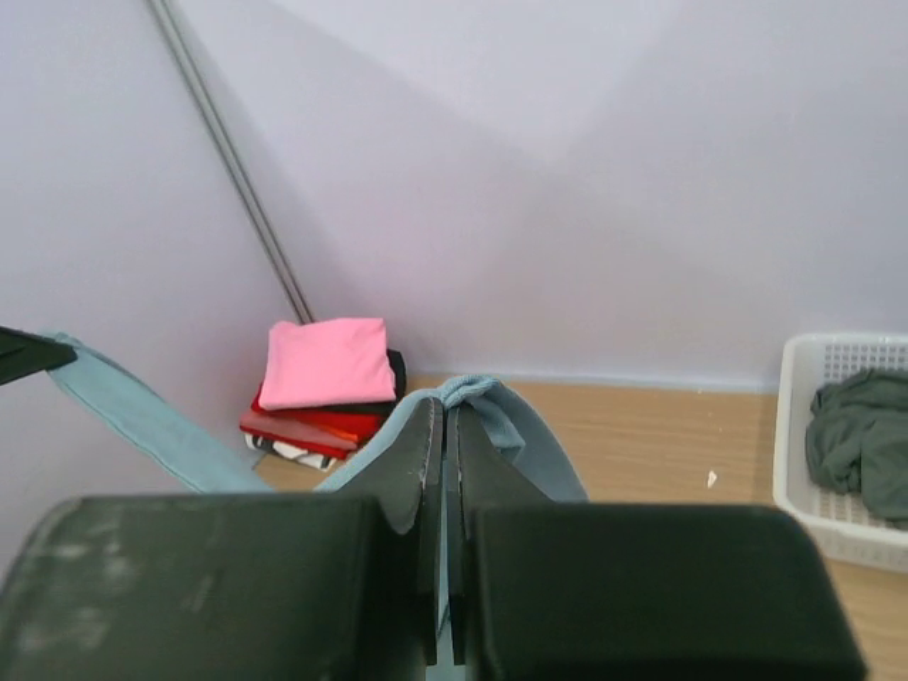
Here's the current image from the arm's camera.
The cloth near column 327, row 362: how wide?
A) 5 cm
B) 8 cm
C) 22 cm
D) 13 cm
C
